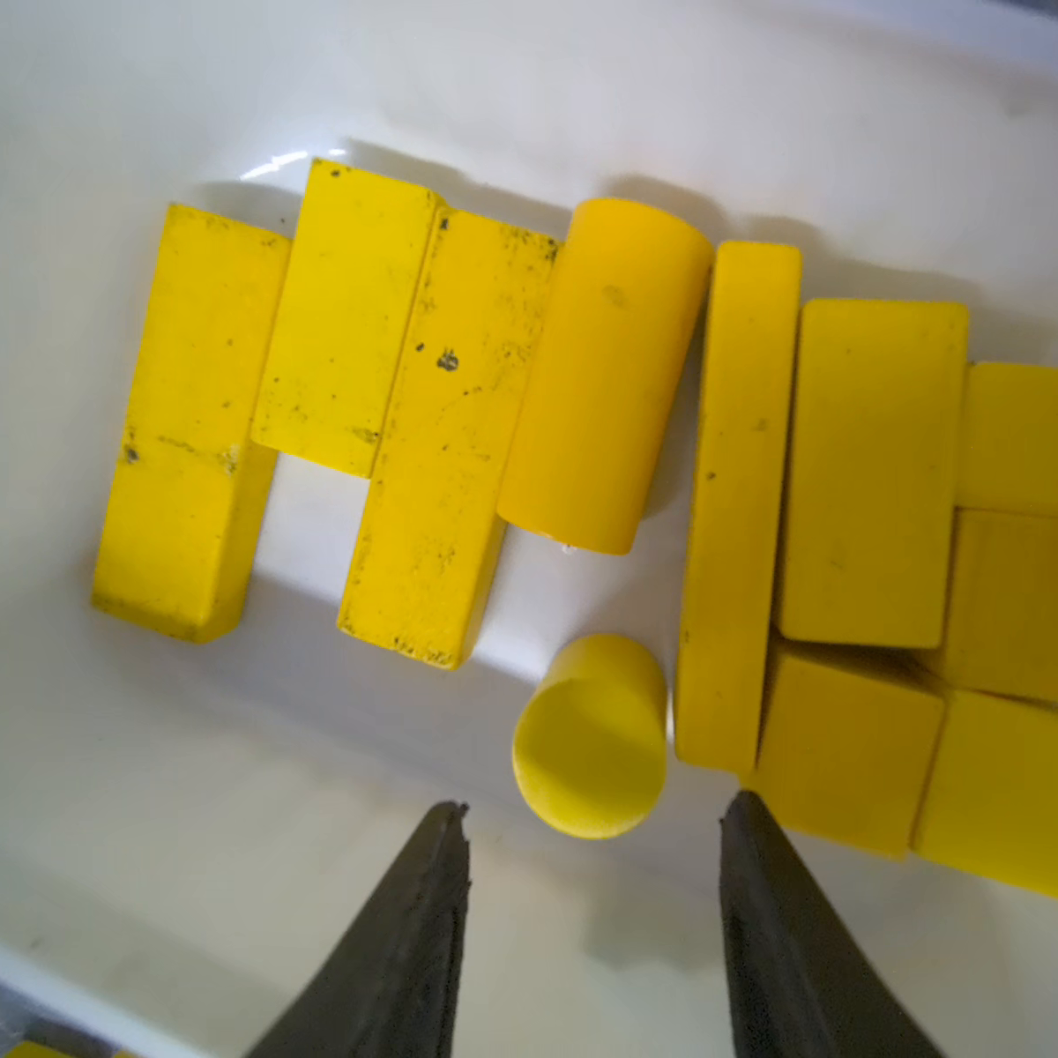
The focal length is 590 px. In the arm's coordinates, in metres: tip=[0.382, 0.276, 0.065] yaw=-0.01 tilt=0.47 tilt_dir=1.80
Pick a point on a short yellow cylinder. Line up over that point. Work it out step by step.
Short yellow cylinder: pixel (591, 741)
Spot straight below the gripper: (601, 797)
Gap right in the image ≈ -0.002 m
Gap up in the image ≈ 0.009 m
Image right, in the arm's axes = (cos(yaw), sin(yaw)) = (cos(-0.01), sin(-0.01)) = (1.000, -0.010)
Image up, in the arm's axes = (-sin(yaw), cos(yaw)) = (0.010, 1.000)
Move = gap right × image right + gap up × image up = -0.002 × (1.000, -0.010) + 0.009 × (0.010, 1.000) = (-0.002, 0.009) m
Target = tip + move = (0.382, 0.276) + (-0.002, 0.009) = (0.380, 0.285) m
Length of the move = √((-0.002)² + 0.009²) = 0.009 m
Lined up before the move (within 0.02 m)? 0.009 < 0.02, so yes
